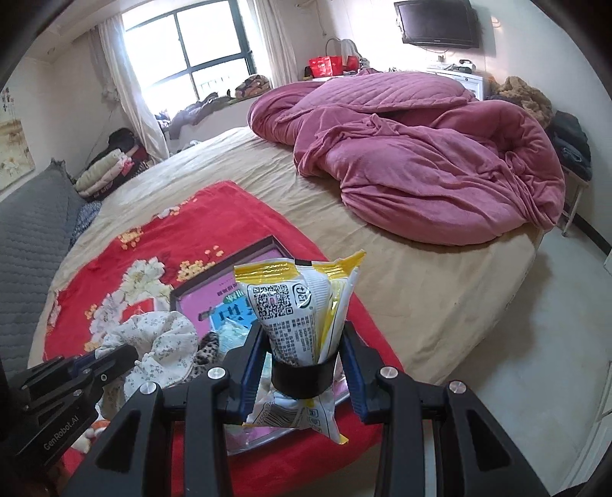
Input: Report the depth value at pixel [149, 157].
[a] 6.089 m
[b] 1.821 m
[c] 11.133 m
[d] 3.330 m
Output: [b]
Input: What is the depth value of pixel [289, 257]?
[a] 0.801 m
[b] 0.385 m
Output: [b]
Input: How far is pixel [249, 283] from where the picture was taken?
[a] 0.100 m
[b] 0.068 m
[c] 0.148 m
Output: [a]
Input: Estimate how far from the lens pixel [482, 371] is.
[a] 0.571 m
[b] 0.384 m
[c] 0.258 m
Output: [a]
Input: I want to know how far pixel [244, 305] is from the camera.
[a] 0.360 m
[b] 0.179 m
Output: [a]
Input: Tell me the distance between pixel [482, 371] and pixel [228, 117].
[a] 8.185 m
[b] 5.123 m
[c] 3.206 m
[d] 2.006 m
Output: [c]
